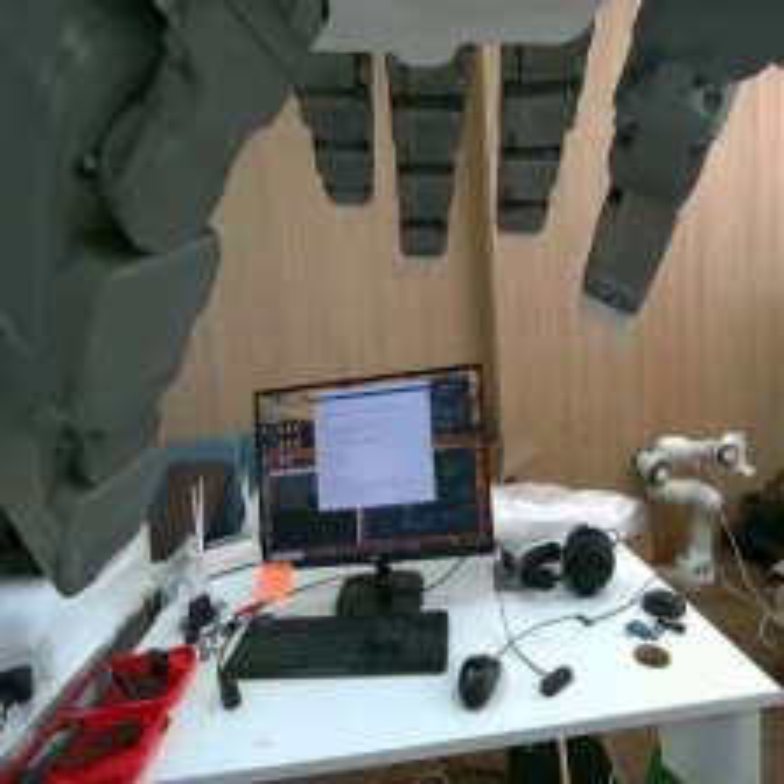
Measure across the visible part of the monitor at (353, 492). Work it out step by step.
Actual size ≈ 51.1 cm
Opposite edges: (259, 498), (483, 484)
Apparent size = √((483 − 259)² + (498 − 484)²) = 224 px
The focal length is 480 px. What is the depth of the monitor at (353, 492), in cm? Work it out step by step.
Distance = focal length × actual size / apparent size = 480 × 51.1 / 224 = 109.5 cm
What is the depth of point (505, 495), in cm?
114.6
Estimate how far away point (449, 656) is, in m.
0.895
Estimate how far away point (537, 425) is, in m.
2.541
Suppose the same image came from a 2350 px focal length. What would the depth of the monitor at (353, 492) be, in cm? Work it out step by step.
Distance = focal length × actual size / apparent size = 2350 × 51.1 / 224 = 536.1 cm
